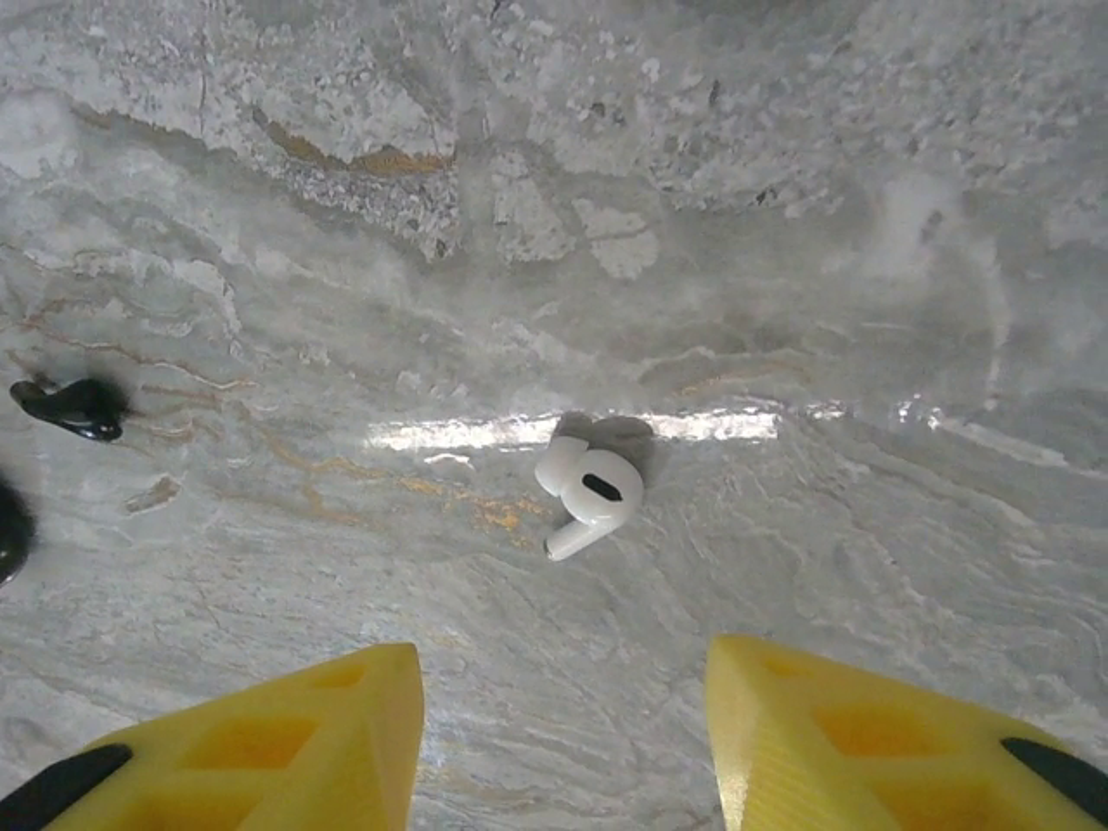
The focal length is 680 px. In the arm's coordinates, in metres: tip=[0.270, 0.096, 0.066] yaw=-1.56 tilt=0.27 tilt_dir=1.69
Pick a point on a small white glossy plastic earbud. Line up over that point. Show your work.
Small white glossy plastic earbud: pixel (589, 490)
Spot straight below the gripper: (629, 468)
Error right in the picture ≈ -0.008 m
Error up in the picture ≈ -0.005 m
Picture right, in the arm's axes = (cos(yaw), sin(yaw)) = (cos(-1.56), sin(-1.56)) = (0.011, -1.000)
Picture up, in the arm's axes = (-sin(yaw), cos(yaw)) = (1.000, 0.011)
Move = error right · picture right + error up · picture up = -0.008 · (0.011, -1.000) + (-0.005) · (1.000, 0.011) = (-0.005, 0.008) m
New position = tip + move = (0.270, 0.096) + (-0.005, 0.008) = (0.265, 0.104) m
Length of the move = √((-0.005)² + 0.008²) = 0.009 m
Lined up already (within 0.02 m)? 0.009 < 0.02, so yes
